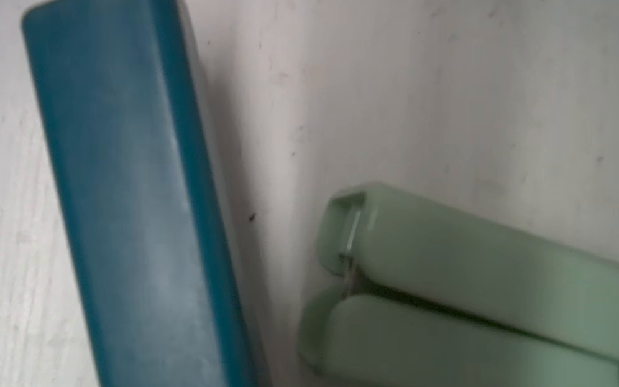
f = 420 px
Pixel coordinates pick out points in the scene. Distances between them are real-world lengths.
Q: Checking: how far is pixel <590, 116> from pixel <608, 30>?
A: 0.8 inches
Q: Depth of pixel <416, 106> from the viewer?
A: 4.5 inches
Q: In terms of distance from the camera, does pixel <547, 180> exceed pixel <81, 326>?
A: yep
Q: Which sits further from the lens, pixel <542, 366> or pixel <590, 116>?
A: pixel <590, 116>
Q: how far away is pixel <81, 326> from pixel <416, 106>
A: 3.7 inches
